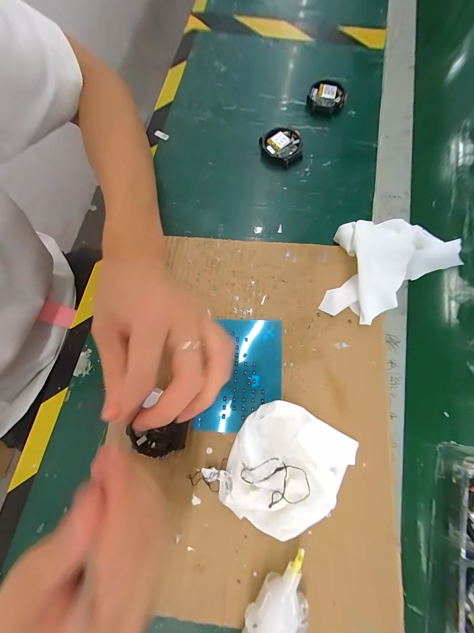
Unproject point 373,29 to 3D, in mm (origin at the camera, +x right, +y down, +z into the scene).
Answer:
(214, -448, 361)

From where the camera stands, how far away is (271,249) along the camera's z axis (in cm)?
24.9

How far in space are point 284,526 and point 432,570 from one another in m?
0.140

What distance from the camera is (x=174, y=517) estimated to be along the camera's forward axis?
19.1cm

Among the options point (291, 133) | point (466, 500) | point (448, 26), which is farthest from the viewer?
point (448, 26)

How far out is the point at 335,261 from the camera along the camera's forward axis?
0.241 metres

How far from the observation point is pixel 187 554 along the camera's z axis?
0.605ft

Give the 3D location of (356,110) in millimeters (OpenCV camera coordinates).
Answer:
(160, -275, 308)

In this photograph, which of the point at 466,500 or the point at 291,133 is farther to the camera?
the point at 291,133

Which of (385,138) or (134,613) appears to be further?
(385,138)

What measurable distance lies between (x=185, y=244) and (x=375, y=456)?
0.272m

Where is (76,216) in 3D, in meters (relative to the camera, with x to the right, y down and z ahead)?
(-0.680, -0.425, 0.979)

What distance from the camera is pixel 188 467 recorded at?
0.652 ft

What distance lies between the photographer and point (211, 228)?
270 millimetres

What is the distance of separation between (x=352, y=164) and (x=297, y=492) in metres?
0.353

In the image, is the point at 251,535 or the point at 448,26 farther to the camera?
the point at 448,26

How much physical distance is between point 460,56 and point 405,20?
23.50 inches

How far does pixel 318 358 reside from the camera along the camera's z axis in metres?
0.218

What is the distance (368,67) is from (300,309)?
405mm

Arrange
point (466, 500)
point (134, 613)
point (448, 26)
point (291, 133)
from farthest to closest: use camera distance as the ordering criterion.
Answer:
point (448, 26) > point (291, 133) > point (466, 500) > point (134, 613)

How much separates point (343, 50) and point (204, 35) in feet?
0.732

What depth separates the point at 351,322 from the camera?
22.4 cm

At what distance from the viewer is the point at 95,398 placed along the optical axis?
0.224 metres
